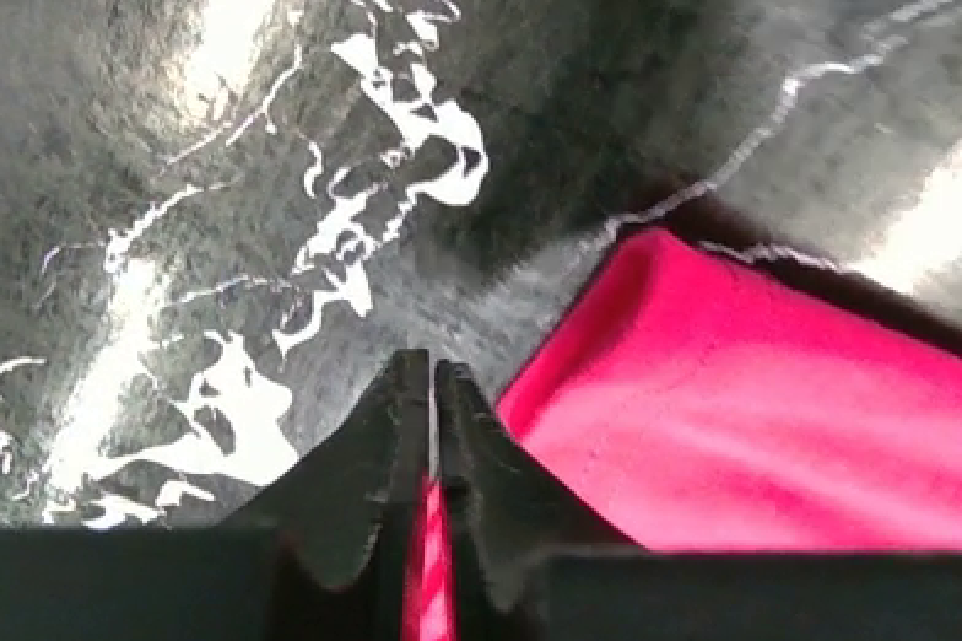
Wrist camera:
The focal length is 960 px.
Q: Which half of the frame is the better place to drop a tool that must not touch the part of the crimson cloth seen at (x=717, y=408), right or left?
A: Left
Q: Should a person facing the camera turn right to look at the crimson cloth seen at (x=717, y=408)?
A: No
